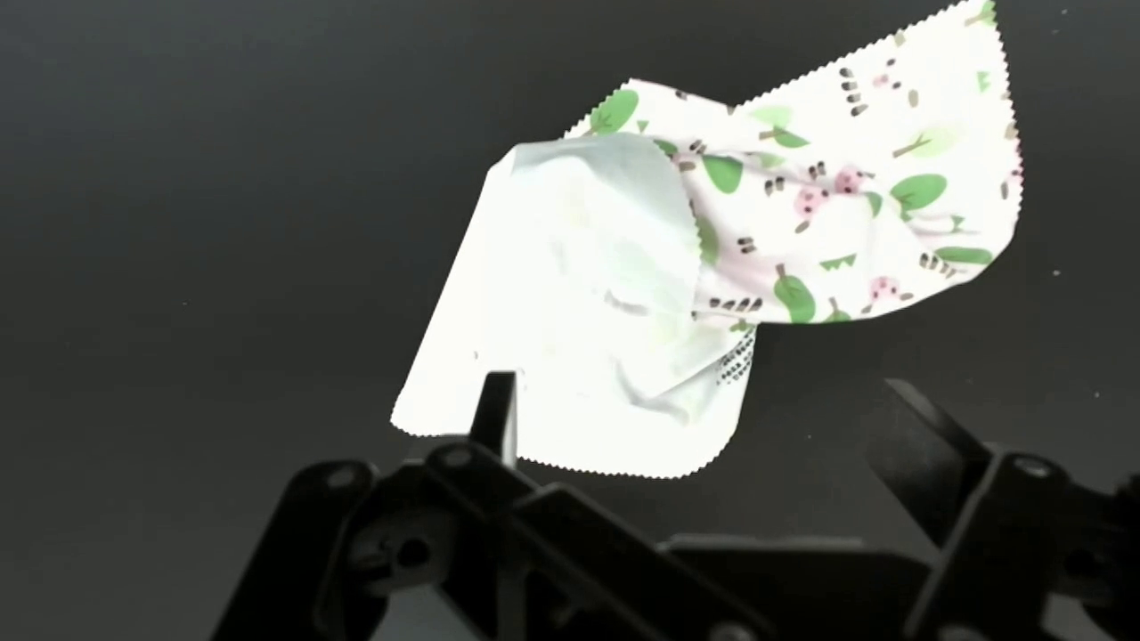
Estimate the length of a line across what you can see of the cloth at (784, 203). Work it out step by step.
Physical span ≈ 27.7 cm
Opposite edges: (403, 428), (1005, 74)
Span in the image = √((1005 − 403)² + (428 − 74)²) = 698 px
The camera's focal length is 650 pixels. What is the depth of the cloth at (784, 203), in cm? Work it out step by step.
Distance from the camera = focal length × physical span / span in the image = 650 × 27.7 / 698 = 25.8 cm
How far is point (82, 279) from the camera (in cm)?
29.6
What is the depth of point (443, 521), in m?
0.112
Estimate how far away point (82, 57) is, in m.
0.253
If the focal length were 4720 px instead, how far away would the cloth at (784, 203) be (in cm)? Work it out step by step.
Distance from the camera = focal length × physical span / span in the image = 4720 × 27.7 / 698 = 187.3 cm
